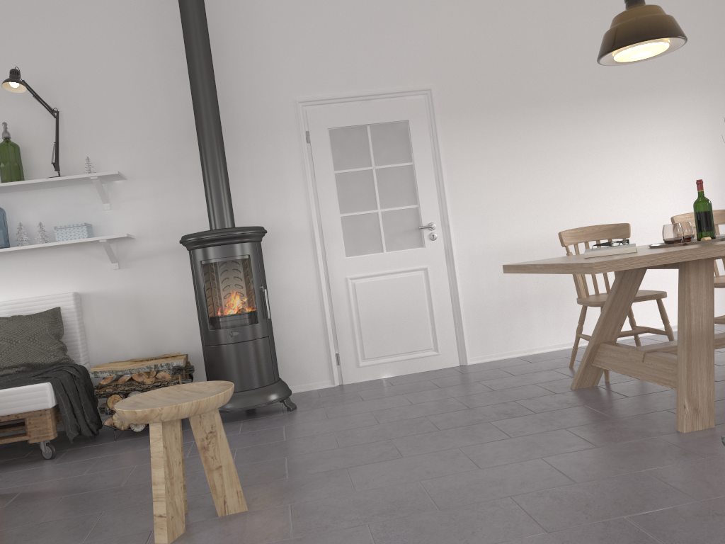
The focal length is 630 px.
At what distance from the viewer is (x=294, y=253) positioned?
449cm

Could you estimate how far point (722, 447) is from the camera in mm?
2371

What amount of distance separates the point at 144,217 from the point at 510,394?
106 inches

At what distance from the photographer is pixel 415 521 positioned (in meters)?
2.08

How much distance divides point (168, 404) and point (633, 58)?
2.71 meters

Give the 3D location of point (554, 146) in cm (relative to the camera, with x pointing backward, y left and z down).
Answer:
(-477, -146, -95)

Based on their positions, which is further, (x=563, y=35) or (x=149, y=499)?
(x=563, y=35)

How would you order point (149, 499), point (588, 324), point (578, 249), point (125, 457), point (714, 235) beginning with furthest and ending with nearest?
point (588, 324)
point (578, 249)
point (125, 457)
point (714, 235)
point (149, 499)

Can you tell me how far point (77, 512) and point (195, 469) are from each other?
1.79 ft

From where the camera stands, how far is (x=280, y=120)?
14.7 ft

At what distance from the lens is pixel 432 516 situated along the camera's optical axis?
82.7 inches

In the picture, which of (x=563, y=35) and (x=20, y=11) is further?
(x=563, y=35)

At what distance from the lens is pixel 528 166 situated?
4.75 meters

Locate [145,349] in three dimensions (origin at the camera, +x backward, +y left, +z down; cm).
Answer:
(-435, 150, 54)

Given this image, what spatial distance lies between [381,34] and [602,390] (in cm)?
289

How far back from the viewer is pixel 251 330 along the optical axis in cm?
389

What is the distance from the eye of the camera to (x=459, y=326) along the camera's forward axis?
4677 millimetres

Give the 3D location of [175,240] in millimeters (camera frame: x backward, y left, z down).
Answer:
(-4378, 1306, -220)

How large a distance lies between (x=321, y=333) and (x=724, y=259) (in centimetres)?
277

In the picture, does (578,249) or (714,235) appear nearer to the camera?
(714,235)

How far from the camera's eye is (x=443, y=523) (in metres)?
2.04

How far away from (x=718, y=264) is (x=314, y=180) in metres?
3.26

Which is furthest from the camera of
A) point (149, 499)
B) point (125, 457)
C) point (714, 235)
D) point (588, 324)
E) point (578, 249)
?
point (588, 324)
